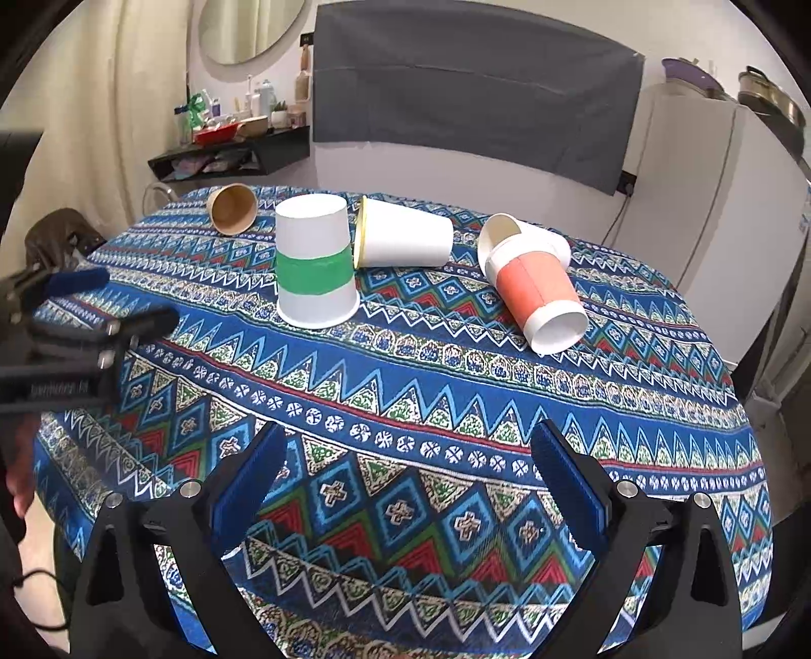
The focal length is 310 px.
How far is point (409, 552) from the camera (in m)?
0.132
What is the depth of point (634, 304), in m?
0.324
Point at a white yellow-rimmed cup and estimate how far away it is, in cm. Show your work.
Pixel: (403, 241)
Opposite edges: (398, 267), (410, 207)
Apparent size = √((410 − 398)² + (267 − 207)²) = 61 px
Actual size ≈ 6.0 cm
Depth = focal length × actual size / apparent size = 310 × 6.0 / 61 = 30.5 cm
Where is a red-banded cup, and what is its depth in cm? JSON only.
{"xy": [537, 289], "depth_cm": 22.6}
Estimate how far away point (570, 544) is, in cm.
13.2
